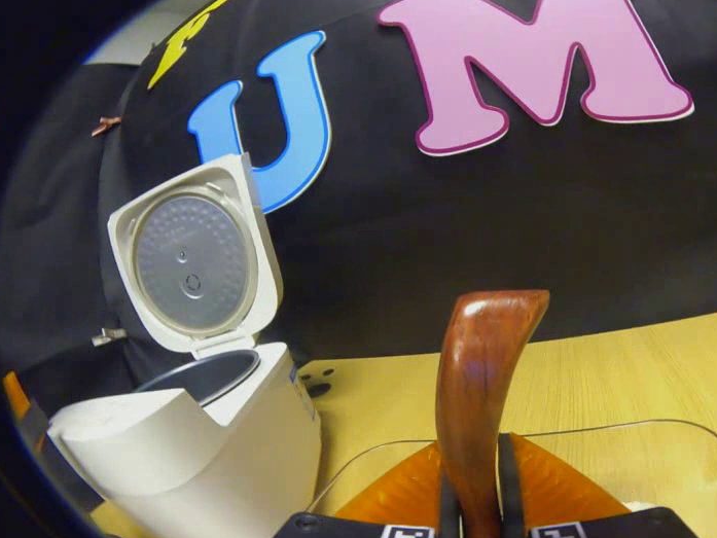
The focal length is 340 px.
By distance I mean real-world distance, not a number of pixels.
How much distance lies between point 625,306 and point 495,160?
308 millimetres

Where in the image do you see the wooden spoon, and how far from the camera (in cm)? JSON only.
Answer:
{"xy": [479, 380], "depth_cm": 7.1}

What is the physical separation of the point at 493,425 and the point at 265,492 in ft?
0.72

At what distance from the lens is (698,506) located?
0.234 ft

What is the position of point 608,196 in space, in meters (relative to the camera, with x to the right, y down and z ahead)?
(0.296, -0.112, 0.312)

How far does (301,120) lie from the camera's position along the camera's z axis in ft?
1.39

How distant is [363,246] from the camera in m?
0.48

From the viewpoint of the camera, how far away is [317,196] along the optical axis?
1.537 ft

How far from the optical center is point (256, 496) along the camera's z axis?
180 mm

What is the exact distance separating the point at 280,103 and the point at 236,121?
95mm

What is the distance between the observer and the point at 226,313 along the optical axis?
0.39 m

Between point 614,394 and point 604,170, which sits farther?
point 604,170

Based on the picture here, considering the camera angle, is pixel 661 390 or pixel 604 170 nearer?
pixel 661 390

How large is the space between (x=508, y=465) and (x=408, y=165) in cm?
38.8

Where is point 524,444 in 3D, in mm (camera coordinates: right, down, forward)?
(61, 81, 102)

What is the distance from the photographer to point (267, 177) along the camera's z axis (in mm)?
478

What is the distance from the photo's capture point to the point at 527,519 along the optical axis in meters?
0.06

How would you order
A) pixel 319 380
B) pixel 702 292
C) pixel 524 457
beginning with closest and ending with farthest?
pixel 524 457 → pixel 702 292 → pixel 319 380
